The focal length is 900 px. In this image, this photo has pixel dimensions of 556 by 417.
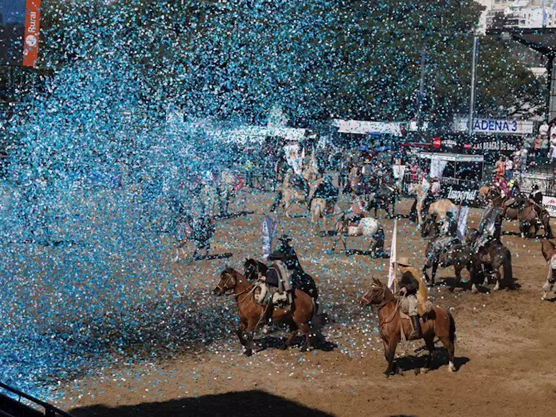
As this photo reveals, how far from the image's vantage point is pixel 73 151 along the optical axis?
79.1 feet

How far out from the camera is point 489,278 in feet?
68.9

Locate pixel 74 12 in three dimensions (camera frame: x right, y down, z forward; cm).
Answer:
(-612, -591, 2689)

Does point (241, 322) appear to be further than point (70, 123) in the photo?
No

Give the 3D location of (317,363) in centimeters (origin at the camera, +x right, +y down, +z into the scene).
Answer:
(64, 251, 1458)

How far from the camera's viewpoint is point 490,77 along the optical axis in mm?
64165

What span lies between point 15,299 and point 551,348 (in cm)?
1003

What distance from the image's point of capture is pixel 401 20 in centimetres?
4713

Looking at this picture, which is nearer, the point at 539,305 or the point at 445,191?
the point at 539,305

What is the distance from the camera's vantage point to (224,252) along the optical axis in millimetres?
23199

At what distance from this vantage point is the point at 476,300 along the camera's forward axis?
19.8 m

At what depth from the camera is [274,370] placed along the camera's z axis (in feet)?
46.3

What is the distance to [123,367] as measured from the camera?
45.2 ft

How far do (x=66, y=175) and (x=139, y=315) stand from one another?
8.41m

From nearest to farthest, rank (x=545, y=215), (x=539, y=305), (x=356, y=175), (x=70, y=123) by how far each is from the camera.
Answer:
(x=539, y=305)
(x=70, y=123)
(x=545, y=215)
(x=356, y=175)

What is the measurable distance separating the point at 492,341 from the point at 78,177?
40.8 feet

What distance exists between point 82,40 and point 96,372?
1582cm

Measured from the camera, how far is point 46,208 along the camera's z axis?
22.5 meters

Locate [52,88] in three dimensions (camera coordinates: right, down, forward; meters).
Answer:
(-6.54, -3.49, 25.93)

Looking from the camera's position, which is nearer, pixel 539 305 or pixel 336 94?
pixel 539 305

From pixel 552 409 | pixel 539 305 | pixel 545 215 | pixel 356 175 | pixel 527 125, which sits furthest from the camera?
pixel 527 125

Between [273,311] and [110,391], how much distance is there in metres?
3.22

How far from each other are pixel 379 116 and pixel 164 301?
33.3m
